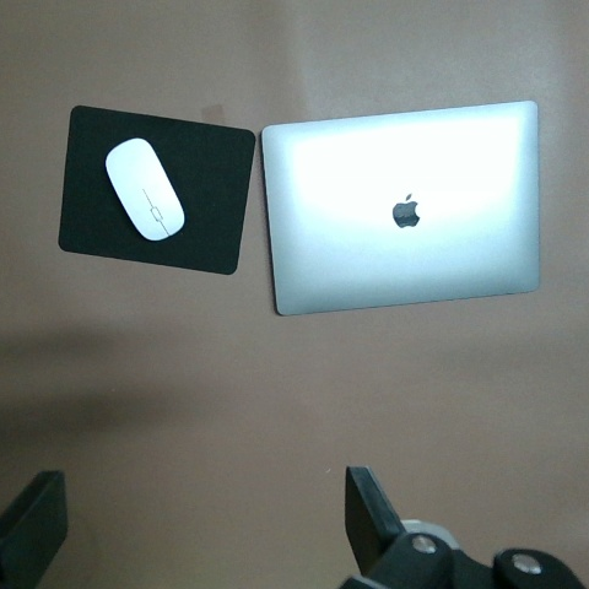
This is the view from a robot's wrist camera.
**Question:** By how much, and which way, is the silver-grey laptop off to the side of the gripper? In inches, please.
**Answer:** 7.8 inches to the right

**Question:** How far ahead, along the approach direction, is the silver-grey laptop from the gripper fingers? In inches, please.
**Answer:** 14.9 inches

